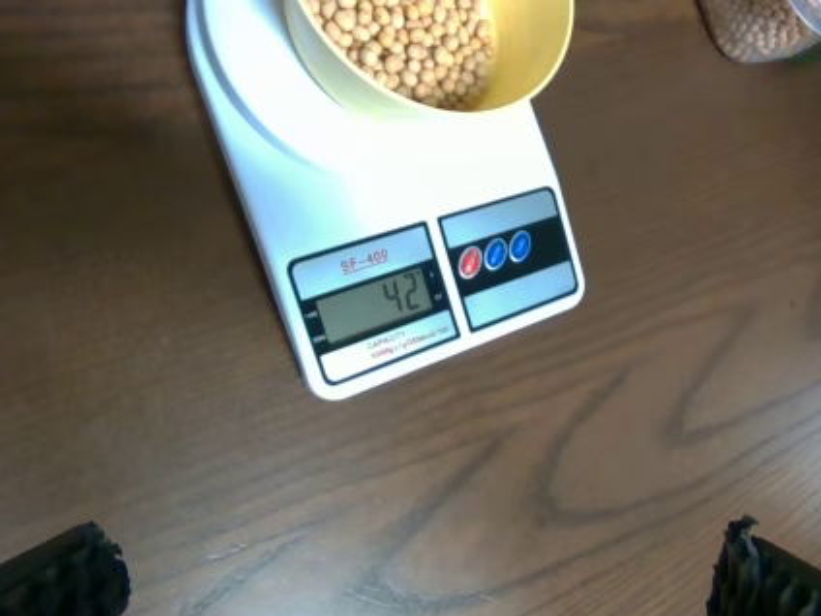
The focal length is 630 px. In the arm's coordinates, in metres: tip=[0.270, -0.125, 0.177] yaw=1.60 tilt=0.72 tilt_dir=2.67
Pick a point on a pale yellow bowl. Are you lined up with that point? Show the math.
Pale yellow bowl: pixel (519, 80)
Where the gripper would land if lowered straight down: (251, 493)
Offset right in the image ≈ 0.090 m
Offset up in the image ≈ 0.169 m
Image right, in the arm's axes = (cos(yaw), sin(yaw)) = (cos(1.60), sin(1.60)) = (-0.029, 1.000)
Image up, in the arm's axes = (-sin(yaw), cos(yaw)) = (-1.000, -0.029)
Move = offset right × image right + offset up × image up = 0.090 × (-0.029, 1.000) + 0.169 × (-1.000, -0.029) = (-0.172, 0.085) m
Goal = tip + move = (0.270, -0.125) + (-0.172, 0.085) = (0.098, -0.040) m
Distance to move = √((-0.172)² + 0.085²) = 0.192 m
Lined up (within 0.02 m)? 0.192 ≥ 0.02, so no
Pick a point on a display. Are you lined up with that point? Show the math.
Display: pixel (390, 299)
Where the gripper would land if lowered straight down: (251, 493)
Offset right in the image ≈ 0.052 m
Offset up in the image ≈ 0.085 m
Image right, in the arm's axes = (cos(yaw), sin(yaw)) = (cos(1.60), sin(1.60)) = (-0.029, 1.000)
Image up, in the arm's axes = (-sin(yaw), cos(yaw)) = (-1.000, -0.029)
Move = offset right × image right + offset up × image up = 0.052 × (-0.029, 1.000) + 0.085 × (-1.000, -0.029) = (-0.087, 0.050) m
Goal = tip + move = (0.270, -0.125) + (-0.087, 0.050) = (0.183, -0.075) m
Distance to move = √((-0.087)² + 0.050²) = 0.100 m
Lined up (within 0.02 m)? 0.100 ≥ 0.02, so no
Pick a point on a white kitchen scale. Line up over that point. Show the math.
White kitchen scale: pixel (407, 215)
Where the gripper would land if lowered straight down: (251, 493)
Offset right in the image ≈ 0.059 m
Offset up in the image ≈ 0.122 m
Image right, in the arm's axes = (cos(yaw), sin(yaw)) = (cos(1.60), sin(1.60)) = (-0.029, 1.000)
Image up, in the arm's axes = (-sin(yaw), cos(yaw)) = (-1.000, -0.029)
Move = offset right × image right + offset up × image up = 0.059 × (-0.029, 1.000) + 0.122 × (-1.000, -0.029) = (-0.124, 0.055) m
Goal = tip + move = (0.270, -0.125) + (-0.124, 0.055) = (0.146, -0.070) m
Distance to move = √((-0.124)² + 0.055²) = 0.136 m
Lined up before the move (within 0.02 m)? 0.136 ≥ 0.02, so no
